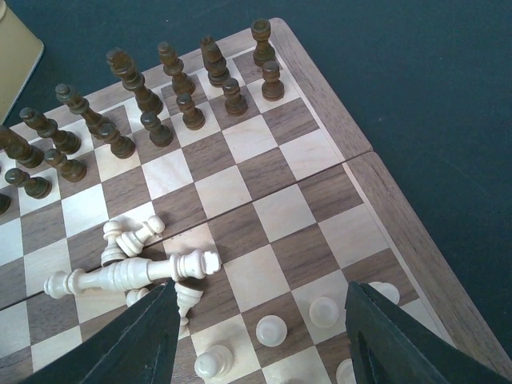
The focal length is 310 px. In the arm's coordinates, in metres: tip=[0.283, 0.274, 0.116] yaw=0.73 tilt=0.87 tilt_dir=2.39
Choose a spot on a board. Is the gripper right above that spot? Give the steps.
Board: pixel (253, 186)
Going straight down, the gripper lands at: (276, 313)
Offset right in the picture ~ -0.013 m
Offset up in the picture ~ 0.077 m
Picture right, in the arm's axes = (cos(yaw), sin(yaw)) = (cos(0.73), sin(0.73)) = (0.745, 0.667)
Picture up, in the arm's axes = (-sin(yaw), cos(yaw)) = (-0.667, 0.745)
Move = offset right * picture right + offset up * picture up = -0.013 * (0.745, 0.667) + 0.077 * (-0.667, 0.745) = (-0.061, 0.049) m
Target = tip + move = (0.283, 0.274) + (-0.061, 0.049) = (0.222, 0.323) m
Distance to move = sqrt((-0.061)**2 + 0.049**2) = 0.078 m
Lined up (within 0.02 m)? 0.078 >= 0.02, so no
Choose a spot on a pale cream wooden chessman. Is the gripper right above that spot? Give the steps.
Pale cream wooden chessman: pixel (130, 274)
Going straight down, the gripper lands at: (276, 313)
Offset right in the picture ~ -0.079 m
Offset up in the picture ~ 0.020 m
Picture right, in the arm's axes = (cos(yaw), sin(yaw)) = (cos(0.73), sin(0.73)) = (0.745, 0.667)
Picture up, in the arm's axes = (-sin(yaw), cos(yaw)) = (-0.667, 0.745)
Move = offset right * picture right + offset up * picture up = -0.079 * (0.745, 0.667) + 0.020 * (-0.667, 0.745) = (-0.072, -0.038) m
Target = tip + move = (0.283, 0.274) + (-0.072, -0.038) = (0.211, 0.236) m
Distance to move = sqrt((-0.072)**2 + (-0.038)**2) = 0.081 m
Lined up (within 0.02 m)? 0.081 >= 0.02, so no
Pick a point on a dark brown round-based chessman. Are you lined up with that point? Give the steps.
Dark brown round-based chessman: pixel (273, 88)
Going straight down, the gripper lands at: (276, 313)
Offset right in the picture ~ 0.003 m
Offset up in the picture ~ 0.145 m
Picture right, in the arm's axes = (cos(yaw), sin(yaw)) = (cos(0.73), sin(0.73)) = (0.745, 0.667)
Picture up, in the arm's axes = (-sin(yaw), cos(yaw)) = (-0.667, 0.745)
Move = offset right * picture right + offset up * picture up = 0.003 * (0.745, 0.667) + 0.145 * (-0.667, 0.745) = (-0.094, 0.110) m
Target = tip + move = (0.283, 0.274) + (-0.094, 0.110) = (0.189, 0.384) m
Distance to move = sqrt((-0.094)**2 + 0.110**2) = 0.145 m
Lined up (within 0.02 m)? 0.145 >= 0.02, so no
